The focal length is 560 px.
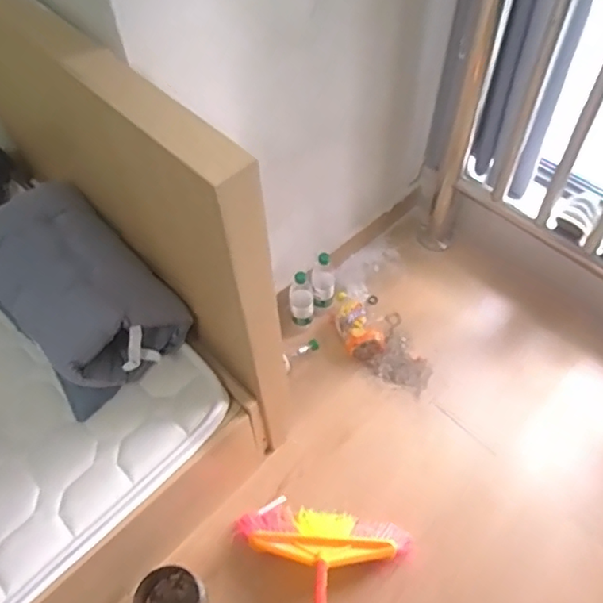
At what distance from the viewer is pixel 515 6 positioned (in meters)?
1.438

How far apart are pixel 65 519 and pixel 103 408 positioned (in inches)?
8.77

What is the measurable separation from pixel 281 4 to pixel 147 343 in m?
0.728

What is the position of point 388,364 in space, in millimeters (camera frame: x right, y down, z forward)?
(260, 189, 1674)

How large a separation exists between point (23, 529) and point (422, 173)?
5.365 ft

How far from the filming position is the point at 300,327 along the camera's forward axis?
5.735 ft

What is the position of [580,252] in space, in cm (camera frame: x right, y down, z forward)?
(77.9, -13.6, 156.1)

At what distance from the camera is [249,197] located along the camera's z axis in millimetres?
762

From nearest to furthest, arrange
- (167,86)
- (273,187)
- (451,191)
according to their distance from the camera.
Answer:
(167,86)
(273,187)
(451,191)

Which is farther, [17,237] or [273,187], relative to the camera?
[273,187]

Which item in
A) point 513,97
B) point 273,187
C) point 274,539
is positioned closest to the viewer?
point 274,539

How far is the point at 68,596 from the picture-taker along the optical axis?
1091 mm

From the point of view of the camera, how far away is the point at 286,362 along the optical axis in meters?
1.617

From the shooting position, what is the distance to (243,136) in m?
1.225

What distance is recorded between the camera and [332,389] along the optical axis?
1.621 m

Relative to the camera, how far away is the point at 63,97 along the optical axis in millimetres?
1687

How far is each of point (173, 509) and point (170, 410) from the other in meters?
0.211

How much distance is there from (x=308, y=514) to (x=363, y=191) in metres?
0.988

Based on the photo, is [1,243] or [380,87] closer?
[1,243]

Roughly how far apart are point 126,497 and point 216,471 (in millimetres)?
207

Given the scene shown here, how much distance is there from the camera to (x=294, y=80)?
1.238 meters

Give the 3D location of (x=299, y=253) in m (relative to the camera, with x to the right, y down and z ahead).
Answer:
(-0.006, -0.149, 1.734)

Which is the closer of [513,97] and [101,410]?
[101,410]
